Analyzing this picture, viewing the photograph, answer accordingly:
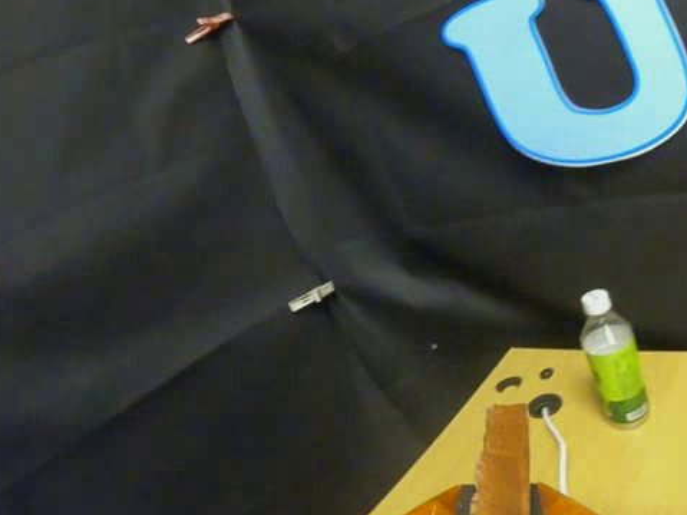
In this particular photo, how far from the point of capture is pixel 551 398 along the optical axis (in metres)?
0.591

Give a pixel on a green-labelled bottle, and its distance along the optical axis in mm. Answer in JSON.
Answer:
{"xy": [613, 363], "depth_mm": 445}

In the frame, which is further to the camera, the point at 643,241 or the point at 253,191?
the point at 253,191

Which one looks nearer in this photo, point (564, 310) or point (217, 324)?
point (564, 310)

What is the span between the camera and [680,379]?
1.582ft

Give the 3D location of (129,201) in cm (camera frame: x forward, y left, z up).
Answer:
(78.8, 39.8, 12.1)

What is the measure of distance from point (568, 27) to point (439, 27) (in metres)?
0.200

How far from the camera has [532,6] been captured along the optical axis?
0.505 m

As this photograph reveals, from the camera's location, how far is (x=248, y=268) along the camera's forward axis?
34.99 inches

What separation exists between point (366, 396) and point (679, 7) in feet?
3.132

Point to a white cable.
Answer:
[561,446]

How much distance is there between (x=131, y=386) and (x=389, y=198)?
59.6 centimetres

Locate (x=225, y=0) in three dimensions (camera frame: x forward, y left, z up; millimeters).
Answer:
(916, 336, 669)

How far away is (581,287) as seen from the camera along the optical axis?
650 mm

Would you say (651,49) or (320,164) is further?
(320,164)

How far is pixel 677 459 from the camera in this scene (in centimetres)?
36.8

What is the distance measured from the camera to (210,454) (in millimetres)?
768

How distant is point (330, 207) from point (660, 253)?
24.23 inches

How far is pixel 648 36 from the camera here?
418 millimetres
